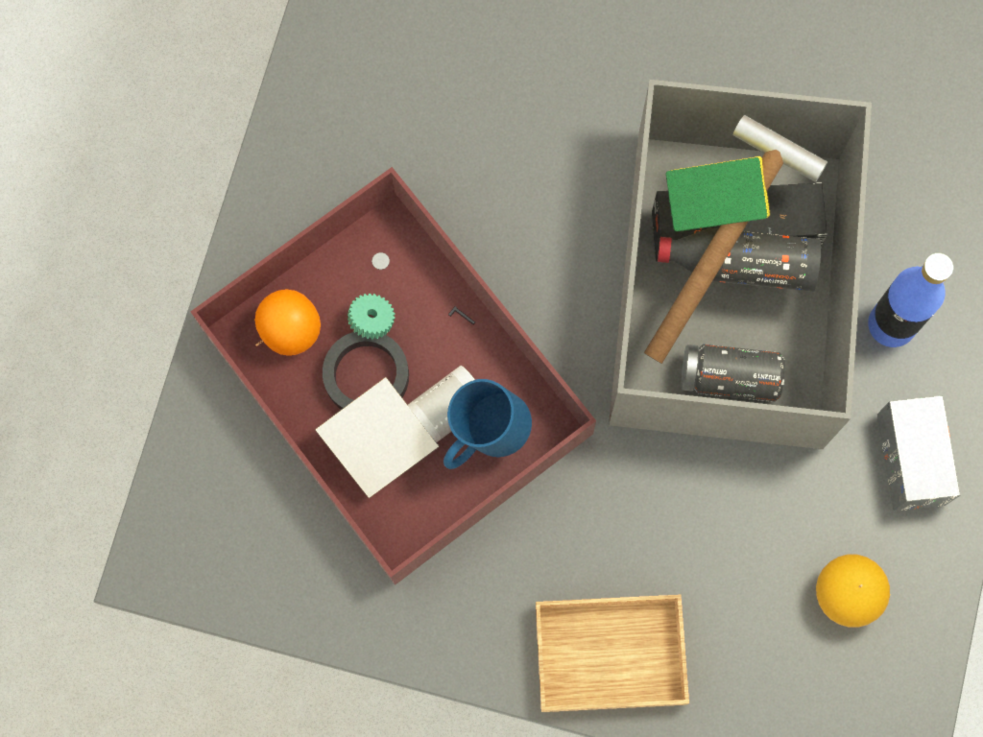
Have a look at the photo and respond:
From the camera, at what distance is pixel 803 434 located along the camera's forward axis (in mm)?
1972

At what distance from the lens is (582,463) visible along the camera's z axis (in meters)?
2.035

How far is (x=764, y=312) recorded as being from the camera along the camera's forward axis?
207.7cm

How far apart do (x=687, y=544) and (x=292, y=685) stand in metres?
1.090

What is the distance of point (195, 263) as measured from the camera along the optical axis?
10.052 ft

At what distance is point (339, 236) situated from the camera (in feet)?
6.910

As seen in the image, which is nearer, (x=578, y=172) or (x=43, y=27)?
(x=578, y=172)

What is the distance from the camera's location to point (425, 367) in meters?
2.064

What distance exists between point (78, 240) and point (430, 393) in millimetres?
1298

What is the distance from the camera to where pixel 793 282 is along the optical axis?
6.473ft

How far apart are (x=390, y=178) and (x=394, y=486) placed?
0.376 meters

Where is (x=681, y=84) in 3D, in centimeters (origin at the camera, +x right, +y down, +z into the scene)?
(22.2, -33.2, 197.2)

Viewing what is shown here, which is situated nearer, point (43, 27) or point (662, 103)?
point (662, 103)

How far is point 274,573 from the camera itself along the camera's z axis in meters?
2.006

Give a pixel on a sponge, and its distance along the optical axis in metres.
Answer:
(717, 194), 1.938 metres

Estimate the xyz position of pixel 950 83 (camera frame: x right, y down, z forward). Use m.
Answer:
(0.586, -0.363, 2.152)

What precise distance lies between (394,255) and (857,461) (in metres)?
0.620

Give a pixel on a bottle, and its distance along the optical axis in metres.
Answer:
(910, 301), 1.919 metres
